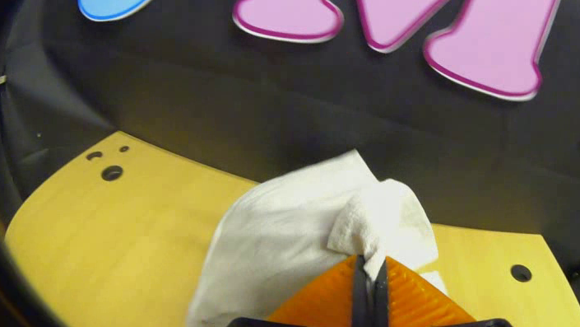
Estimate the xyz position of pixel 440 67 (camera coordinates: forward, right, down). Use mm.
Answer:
(211, 143, -108)

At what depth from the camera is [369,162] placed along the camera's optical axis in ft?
1.108

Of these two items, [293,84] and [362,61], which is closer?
[362,61]

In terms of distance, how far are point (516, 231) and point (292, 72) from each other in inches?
20.92

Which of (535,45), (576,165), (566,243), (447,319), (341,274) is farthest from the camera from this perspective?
(566,243)

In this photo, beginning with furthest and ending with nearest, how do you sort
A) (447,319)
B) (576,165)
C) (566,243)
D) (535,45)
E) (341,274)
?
(566,243)
(576,165)
(535,45)
(341,274)
(447,319)

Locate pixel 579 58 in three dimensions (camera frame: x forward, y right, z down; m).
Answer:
(0.126, 0.295, -0.126)

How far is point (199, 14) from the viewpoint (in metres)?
0.256

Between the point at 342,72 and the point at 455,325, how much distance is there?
0.852ft

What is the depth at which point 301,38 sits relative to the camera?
240 millimetres

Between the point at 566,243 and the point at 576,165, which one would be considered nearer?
the point at 576,165

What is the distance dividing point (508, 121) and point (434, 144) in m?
0.099

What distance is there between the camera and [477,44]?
17.6cm

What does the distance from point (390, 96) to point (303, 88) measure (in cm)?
9.7

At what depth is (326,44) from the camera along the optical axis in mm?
238

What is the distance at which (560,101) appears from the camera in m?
0.171

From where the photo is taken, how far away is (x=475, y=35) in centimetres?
17.2

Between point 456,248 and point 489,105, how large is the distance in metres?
0.301

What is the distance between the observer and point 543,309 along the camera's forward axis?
0.747ft

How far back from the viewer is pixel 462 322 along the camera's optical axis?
2.39 inches

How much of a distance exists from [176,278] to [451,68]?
1.442 ft

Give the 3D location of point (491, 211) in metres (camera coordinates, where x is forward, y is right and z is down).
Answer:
(0.338, 0.326, 0.102)

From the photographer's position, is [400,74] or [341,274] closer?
[341,274]
